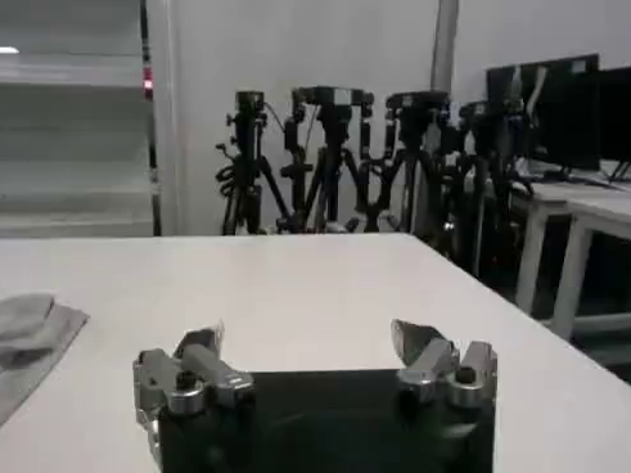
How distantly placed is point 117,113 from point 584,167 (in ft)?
4.981

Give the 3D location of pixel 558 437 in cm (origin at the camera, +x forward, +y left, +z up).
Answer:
(28.8, -16.4, -13.6)

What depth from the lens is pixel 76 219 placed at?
109.5cm

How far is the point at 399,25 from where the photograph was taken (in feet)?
5.604

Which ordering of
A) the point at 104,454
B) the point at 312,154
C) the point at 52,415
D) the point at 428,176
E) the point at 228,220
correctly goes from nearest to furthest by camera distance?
the point at 104,454, the point at 52,415, the point at 228,220, the point at 428,176, the point at 312,154

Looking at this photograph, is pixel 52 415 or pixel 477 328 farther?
pixel 477 328

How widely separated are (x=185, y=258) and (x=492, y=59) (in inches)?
67.66

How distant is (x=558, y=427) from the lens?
0.298 metres

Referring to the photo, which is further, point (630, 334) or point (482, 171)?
point (630, 334)

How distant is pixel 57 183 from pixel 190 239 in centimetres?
88.0

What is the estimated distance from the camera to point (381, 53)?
171.6 centimetres

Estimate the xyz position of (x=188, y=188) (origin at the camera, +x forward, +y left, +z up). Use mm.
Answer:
(1592, 480, 181)

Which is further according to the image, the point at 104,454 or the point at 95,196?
the point at 95,196

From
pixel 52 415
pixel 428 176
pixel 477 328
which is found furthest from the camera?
pixel 428 176

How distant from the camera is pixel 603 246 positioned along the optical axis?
6.916 feet

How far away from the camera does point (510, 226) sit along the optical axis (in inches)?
51.69

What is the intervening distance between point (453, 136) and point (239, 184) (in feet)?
2.104

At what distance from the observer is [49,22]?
1.248m

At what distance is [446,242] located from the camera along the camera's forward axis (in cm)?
127.4

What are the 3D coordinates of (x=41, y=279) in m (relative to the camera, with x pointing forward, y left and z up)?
(0.526, 0.349, -0.055)

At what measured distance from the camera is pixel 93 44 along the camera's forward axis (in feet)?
4.236

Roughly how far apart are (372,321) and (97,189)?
121.3 centimetres

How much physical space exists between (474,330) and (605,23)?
6.946 feet
